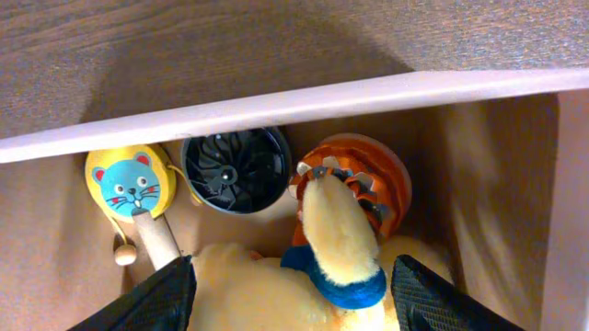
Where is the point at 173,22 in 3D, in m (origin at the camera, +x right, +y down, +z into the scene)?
(-0.061, -0.072, 0.147)

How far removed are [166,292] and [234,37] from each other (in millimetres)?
120

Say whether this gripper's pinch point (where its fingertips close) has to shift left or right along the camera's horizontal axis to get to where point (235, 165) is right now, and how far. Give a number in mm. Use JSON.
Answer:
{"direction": "left", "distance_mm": 28}

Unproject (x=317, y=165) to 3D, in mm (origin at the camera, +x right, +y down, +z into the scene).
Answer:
(9, 0, 126)

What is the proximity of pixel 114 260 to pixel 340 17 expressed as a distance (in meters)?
0.192

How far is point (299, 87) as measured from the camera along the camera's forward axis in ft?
0.494

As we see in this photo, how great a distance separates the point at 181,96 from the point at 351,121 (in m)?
0.090

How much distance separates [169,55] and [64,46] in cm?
5.8

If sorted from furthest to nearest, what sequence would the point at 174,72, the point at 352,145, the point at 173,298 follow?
the point at 174,72, the point at 352,145, the point at 173,298

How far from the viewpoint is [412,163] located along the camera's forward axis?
15.4 cm

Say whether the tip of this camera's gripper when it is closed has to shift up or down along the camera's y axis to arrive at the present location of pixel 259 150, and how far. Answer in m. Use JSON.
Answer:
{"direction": "up", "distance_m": 0.041}

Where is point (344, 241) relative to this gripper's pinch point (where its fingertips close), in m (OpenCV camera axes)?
(0.017, -0.009, 0.004)

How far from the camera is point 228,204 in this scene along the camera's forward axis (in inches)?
5.83

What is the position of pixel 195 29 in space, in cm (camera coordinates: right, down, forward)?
(-5.0, -6.8, 14.7)

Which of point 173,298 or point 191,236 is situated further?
point 191,236

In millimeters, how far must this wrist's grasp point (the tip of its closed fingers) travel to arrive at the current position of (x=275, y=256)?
85

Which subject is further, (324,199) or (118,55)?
(118,55)

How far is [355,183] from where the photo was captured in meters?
0.120

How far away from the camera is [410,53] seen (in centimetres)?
14.2

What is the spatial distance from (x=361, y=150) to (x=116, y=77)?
0.133 m

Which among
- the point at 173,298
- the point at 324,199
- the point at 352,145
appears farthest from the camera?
the point at 352,145

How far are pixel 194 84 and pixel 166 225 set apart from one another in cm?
8.4

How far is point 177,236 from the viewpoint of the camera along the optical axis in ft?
0.589

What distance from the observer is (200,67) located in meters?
0.152

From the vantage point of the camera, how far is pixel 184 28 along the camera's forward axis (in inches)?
5.82

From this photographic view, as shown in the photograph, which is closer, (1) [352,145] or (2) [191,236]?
(1) [352,145]

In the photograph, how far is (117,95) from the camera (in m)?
0.160
